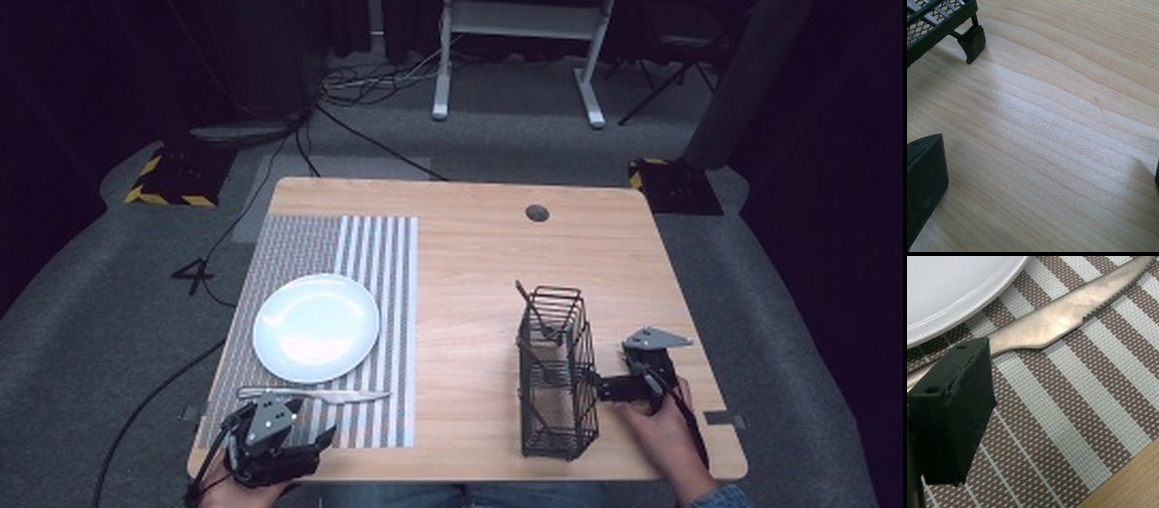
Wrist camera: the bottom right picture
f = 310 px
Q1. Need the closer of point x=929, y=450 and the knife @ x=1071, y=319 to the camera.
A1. Point x=929, y=450 is nearer.

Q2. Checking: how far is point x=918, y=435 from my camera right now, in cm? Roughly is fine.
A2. I'd say 8 centimeters.

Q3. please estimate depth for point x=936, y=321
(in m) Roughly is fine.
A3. Point x=936, y=321 sits about 0.14 meters away.

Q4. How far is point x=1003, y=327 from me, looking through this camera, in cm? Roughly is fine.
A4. It's roughly 15 centimeters from the lens.

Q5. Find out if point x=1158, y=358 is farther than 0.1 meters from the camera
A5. yep

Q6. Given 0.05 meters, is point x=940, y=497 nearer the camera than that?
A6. nope

